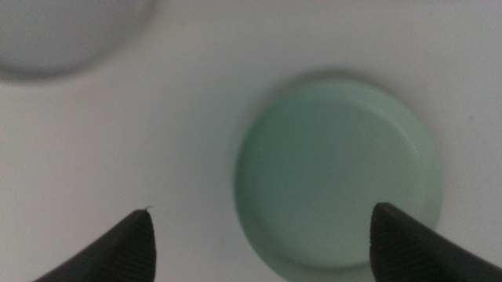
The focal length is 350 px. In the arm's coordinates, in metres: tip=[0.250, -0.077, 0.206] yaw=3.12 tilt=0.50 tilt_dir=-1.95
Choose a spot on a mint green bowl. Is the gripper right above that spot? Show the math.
Mint green bowl: at (338, 174)
Where the gripper would land: (216, 201)
Error right in the image: about 0.109 m
Error up in the image: about 0.021 m
Image right, in the arm's axes = (cos(yaw), sin(yaw)) = (cos(3.12), sin(3.12)) = (-1.000, 0.022)
Image up, in the arm's axes = (-sin(yaw), cos(yaw)) = (-0.022, -1.000)
Move = error right * image right + error up * image up = 0.109 * (-1.000, 0.022) + 0.021 * (-0.022, -1.000) = (-0.109, -0.019) m
Goal = tip + move = (0.250, -0.077) + (-0.109, -0.019) = (0.141, -0.096) m
Distance to move = sqrt((-0.109)^2 + (-0.019)^2) = 0.111 m
Lined up (within 0.02 m)? 0.111 >= 0.02, so no
